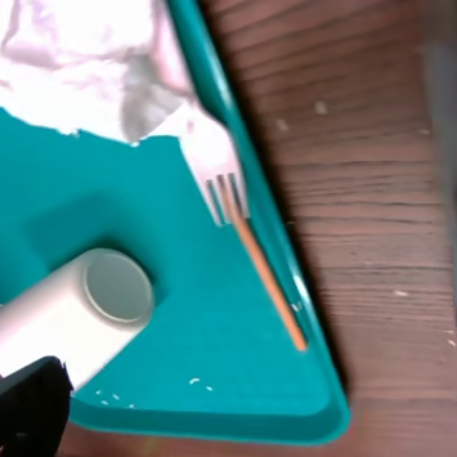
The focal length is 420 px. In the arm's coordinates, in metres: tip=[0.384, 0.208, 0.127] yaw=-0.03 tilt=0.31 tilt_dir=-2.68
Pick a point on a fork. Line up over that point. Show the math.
Fork: pixel (209, 149)
Where the gripper would land: (341, 157)
Error right in the picture ≈ -0.062 m
Error up in the picture ≈ 0.003 m
Picture right, in the arm's axes = (cos(yaw), sin(yaw)) = (cos(-0.03), sin(-0.03)) = (1.000, -0.030)
Picture up, in the arm's axes = (-sin(yaw), cos(yaw)) = (0.030, 1.000)
Move = error right × picture right + error up × picture up = -0.062 × (1.000, -0.030) + 0.003 × (0.030, 1.000) = (-0.062, 0.005) m
Target = tip + move = (0.384, 0.208) + (-0.062, 0.005) = (0.322, 0.213) m
Distance to move = √((-0.062)² + 0.005²) = 0.062 m
Lined up to begin with (within 0.02 m)? 0.062 ≥ 0.02, so no
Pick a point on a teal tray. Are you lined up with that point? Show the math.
Teal tray: pixel (5, 195)
Where the gripper would land: (341, 157)
Error right in the picture ≈ -0.220 m
Error up in the picture ≈ -0.053 m
Picture right, in the arm's axes = (cos(yaw), sin(yaw)) = (cos(-0.03), sin(-0.03)) = (1.000, -0.030)
Picture up, in the arm's axes = (-sin(yaw), cos(yaw)) = (0.030, 1.000)
Move = error right × picture right + error up × picture up = -0.220 × (1.000, -0.030) + (-0.053) × (0.030, 1.000) = (-0.222, -0.046) m
Target = tip + move = (0.384, 0.208) + (-0.222, -0.046) = (0.162, 0.162) m
Distance to move = √((-0.222)² + (-0.046)²) = 0.227 m
Lined up (within 0.02 m)? 0.227 ≥ 0.02, so no
